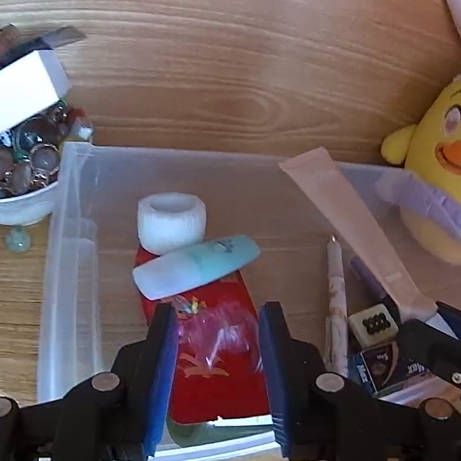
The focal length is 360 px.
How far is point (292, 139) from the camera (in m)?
0.330
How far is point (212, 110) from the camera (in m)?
0.291
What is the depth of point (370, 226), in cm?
18.0
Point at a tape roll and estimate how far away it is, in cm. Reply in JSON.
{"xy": [170, 221], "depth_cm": 19.0}
